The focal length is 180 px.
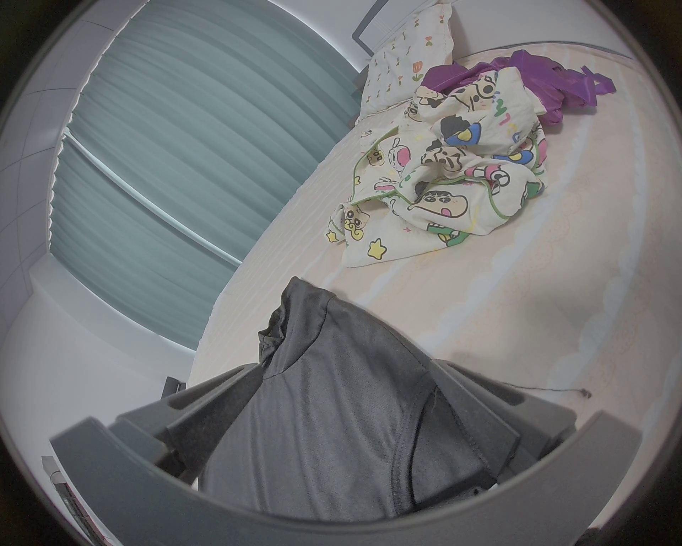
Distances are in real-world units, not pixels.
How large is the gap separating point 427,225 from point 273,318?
0.251m

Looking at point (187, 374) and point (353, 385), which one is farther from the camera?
point (187, 374)

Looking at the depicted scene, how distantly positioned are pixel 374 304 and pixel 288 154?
1412 millimetres

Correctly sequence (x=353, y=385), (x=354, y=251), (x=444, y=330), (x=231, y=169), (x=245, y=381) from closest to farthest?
(x=245, y=381) → (x=444, y=330) → (x=353, y=385) → (x=354, y=251) → (x=231, y=169)

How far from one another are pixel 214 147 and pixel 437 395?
1.623 meters

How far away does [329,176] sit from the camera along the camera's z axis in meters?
0.619

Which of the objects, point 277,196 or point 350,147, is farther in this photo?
point 277,196

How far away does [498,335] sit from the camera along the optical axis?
3.48 inches

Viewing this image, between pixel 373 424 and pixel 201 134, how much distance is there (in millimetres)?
1668

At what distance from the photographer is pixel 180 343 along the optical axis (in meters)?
1.824

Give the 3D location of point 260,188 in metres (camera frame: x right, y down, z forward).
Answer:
(-0.604, -0.638, 1.253)

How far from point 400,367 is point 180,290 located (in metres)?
2.144

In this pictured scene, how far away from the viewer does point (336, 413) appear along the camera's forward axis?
131 millimetres

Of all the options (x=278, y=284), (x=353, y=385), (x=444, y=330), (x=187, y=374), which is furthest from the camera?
(x=187, y=374)

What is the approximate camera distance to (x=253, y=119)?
97.2 cm

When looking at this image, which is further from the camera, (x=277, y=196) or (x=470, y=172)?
(x=277, y=196)

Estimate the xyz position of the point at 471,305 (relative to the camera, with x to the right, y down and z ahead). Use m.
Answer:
(0.091, 0.023, 0.111)

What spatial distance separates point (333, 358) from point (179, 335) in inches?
103.62

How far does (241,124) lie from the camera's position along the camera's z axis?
0.963 meters

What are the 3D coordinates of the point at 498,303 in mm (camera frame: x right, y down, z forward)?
(103, 20, 97)

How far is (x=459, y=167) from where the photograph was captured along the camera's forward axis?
0.124m

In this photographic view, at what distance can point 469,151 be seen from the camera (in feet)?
0.389

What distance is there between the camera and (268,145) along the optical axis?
43.54 inches
